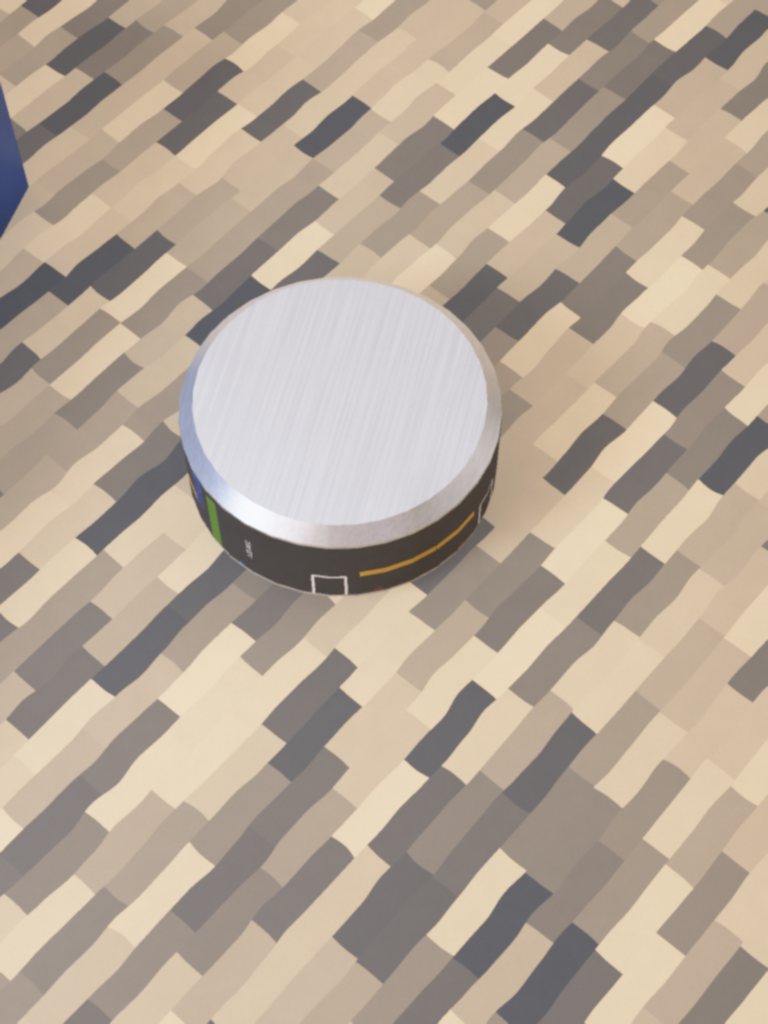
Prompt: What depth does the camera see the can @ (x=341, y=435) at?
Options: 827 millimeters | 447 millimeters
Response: 447 millimeters

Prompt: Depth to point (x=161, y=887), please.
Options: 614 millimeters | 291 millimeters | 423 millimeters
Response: 423 millimeters

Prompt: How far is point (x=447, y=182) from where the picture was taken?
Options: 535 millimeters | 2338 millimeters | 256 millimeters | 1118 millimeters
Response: 535 millimeters

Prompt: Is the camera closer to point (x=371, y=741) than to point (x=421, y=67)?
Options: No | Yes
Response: Yes

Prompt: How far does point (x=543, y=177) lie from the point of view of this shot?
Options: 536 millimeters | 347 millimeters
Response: 536 millimeters

